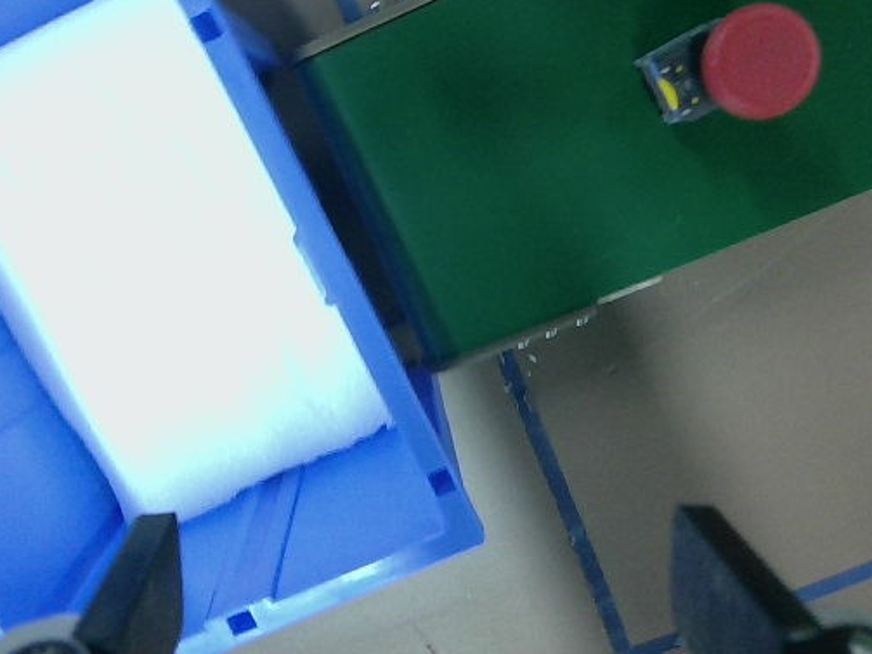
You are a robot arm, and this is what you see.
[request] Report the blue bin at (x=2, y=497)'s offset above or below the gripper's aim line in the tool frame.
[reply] Down by 7.7 centimeters.
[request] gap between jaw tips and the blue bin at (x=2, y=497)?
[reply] 26.3 centimeters.
